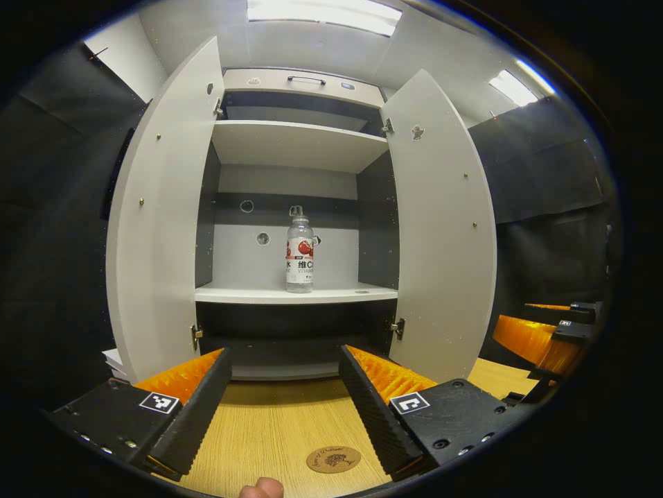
Which is the closer of the two, the bottle at <298, 254> or the surface at <186, 319>?
Answer:
In the depth comparison of the bottle at <298, 254> and the surface at <186, 319>, the closer one is the surface at <186, 319>.
Which is the closer of the two, the surface at <280, 96> or the surface at <427, 351>?
Answer:
In the depth comparison of the surface at <280, 96> and the surface at <427, 351>, the closer one is the surface at <427, 351>.
Which is the closer of the two, the surface at <389, 170> or the surface at <177, 360>?
Answer:
In the depth comparison of the surface at <389, 170> and the surface at <177, 360>, the closer one is the surface at <177, 360>.
Which is the closer of the two, the surface at <319, 349> or the surface at <417, 230>?
Answer:
In the depth comparison of the surface at <319, 349> and the surface at <417, 230>, the closer one is the surface at <417, 230>.
I need the actual distance from the surface at <186, 319> to the surface at <389, 170>, not the on-screen one.
Answer:
The surface at <186, 319> and the surface at <389, 170> sit about 23.5 inches from each other.
